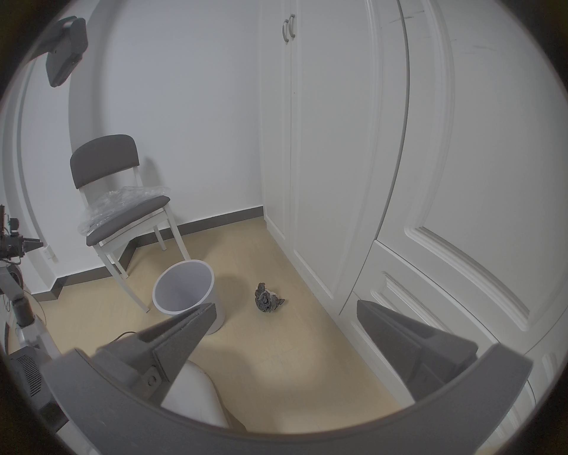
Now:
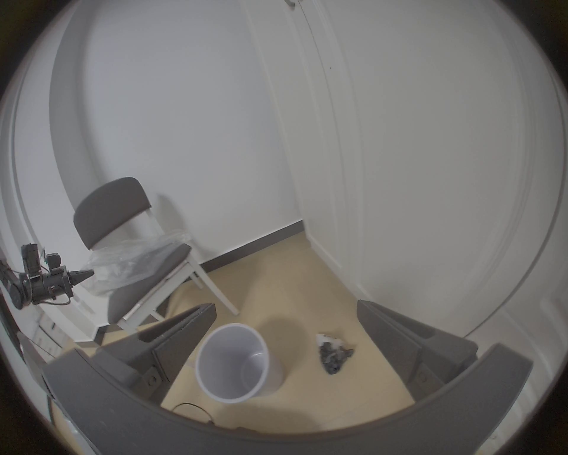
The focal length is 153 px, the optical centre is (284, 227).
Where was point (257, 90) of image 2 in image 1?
[250, 91]
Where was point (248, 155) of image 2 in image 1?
[230, 141]
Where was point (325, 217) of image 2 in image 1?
[277, 197]
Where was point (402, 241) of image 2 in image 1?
[316, 205]
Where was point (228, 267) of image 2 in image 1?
[192, 235]
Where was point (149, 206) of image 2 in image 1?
[137, 164]
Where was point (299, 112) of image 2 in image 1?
[273, 117]
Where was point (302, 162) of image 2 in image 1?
[269, 154]
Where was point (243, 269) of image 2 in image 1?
[205, 238]
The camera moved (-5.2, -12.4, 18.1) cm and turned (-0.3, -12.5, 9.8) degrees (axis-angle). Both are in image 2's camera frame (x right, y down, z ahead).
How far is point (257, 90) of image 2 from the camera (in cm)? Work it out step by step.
In image 1: (250, 91)
Lens distortion: too large to triangulate
Depth ≈ 64.8 cm
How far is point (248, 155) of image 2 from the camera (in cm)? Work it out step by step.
In image 1: (230, 141)
Lens distortion: too large to triangulate
Depth ≈ 80.3 cm
